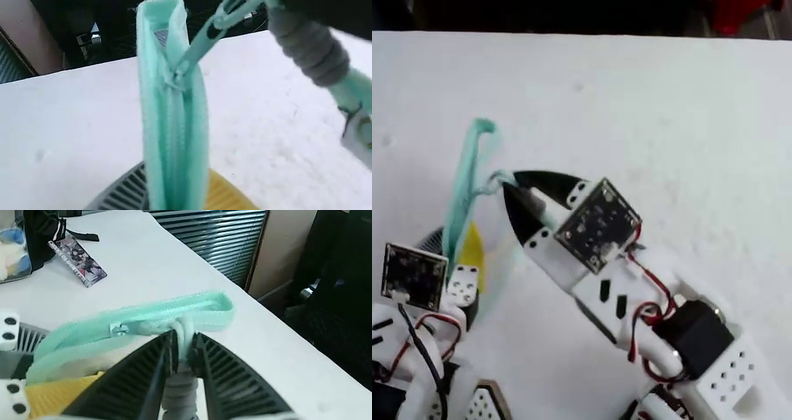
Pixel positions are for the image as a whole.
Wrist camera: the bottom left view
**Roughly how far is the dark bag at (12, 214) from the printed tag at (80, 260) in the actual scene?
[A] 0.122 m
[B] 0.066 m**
[A]

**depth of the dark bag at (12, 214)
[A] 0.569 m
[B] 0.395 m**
[B]

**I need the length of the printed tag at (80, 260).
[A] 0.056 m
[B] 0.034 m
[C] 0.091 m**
[C]

